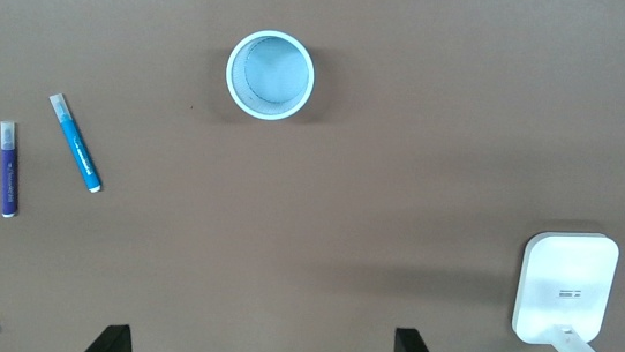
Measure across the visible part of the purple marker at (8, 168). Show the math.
Real span ≈ 13.0 cm
Opposite edges: (8, 121), (9, 216)
Span in the image = √((9 - 8)² + (216 - 121)²) = 95 px
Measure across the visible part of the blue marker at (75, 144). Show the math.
Real span ≈ 13.3 cm
Opposite edges: (54, 94), (96, 191)
Span in the image = √((96 - 54)² + (191 - 94)²) = 106 px
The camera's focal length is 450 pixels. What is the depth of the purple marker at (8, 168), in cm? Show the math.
Depth = focal length · real span / span in the image = 450 · 13.0 / 95 = 61.6 cm
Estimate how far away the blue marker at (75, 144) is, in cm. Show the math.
Depth = focal length · real span / span in the image = 450 · 13.3 / 106 = 56.5 cm
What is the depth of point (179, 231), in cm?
61.6
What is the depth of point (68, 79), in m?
0.560
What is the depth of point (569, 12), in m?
0.522
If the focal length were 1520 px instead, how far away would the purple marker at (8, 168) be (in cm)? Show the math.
Depth = focal length · real span / span in the image = 1520 · 13.0 / 95 = 208.0 cm
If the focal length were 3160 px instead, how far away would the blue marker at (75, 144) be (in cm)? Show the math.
Depth = focal length · real span / span in the image = 3160 · 13.3 / 106 = 396.5 cm
